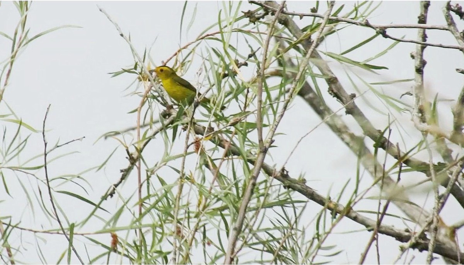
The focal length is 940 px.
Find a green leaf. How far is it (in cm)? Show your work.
Location: (81, 199)
Edges: (58, 190), (109, 211)
Apparent span = √((109 - 58)² + (211 - 190)²) = 55 px
Physical span ≈ 9.1 cm
Depth = focal length · physical span / apparent span = 940 · 9.1 / 55 = 155.5 cm
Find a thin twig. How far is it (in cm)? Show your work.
Location: (133, 53)
Edges: (98, 5), (164, 98)
Apparent span = √((164 - 98)² + (98 - 5)²) = 114 px
Physical span ≈ 19.2 cm
Depth = focal length · physical span / apparent span = 940 · 19.2 / 114 = 158.3 cm
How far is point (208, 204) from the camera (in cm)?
154.4
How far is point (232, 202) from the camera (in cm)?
150.5
